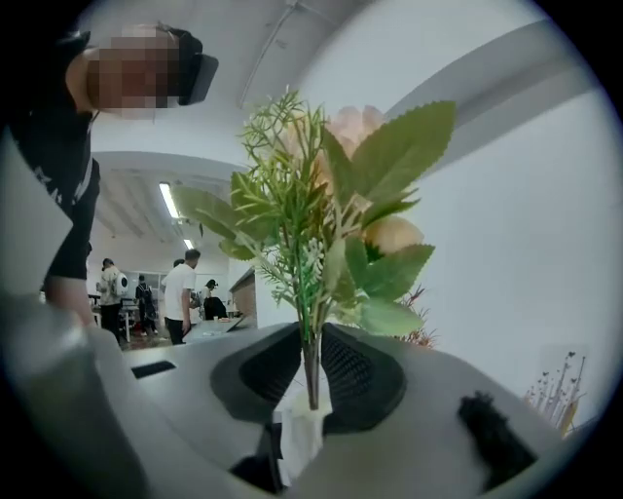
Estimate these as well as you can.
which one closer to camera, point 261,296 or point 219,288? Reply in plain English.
Checking point 261,296 against point 219,288, the one with less depth is point 261,296.
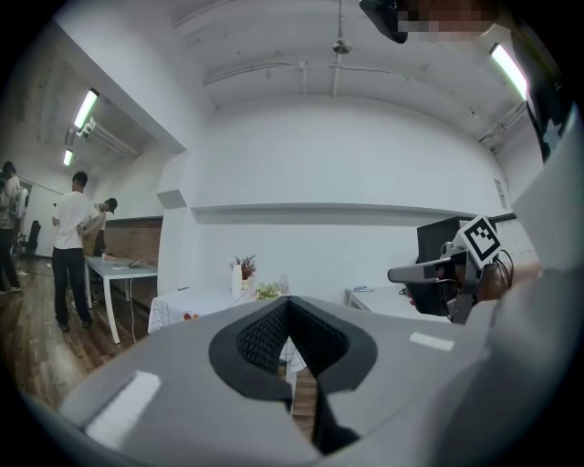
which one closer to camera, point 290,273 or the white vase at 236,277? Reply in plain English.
Checking point 290,273 against the white vase at 236,277, the one with less depth is the white vase at 236,277.
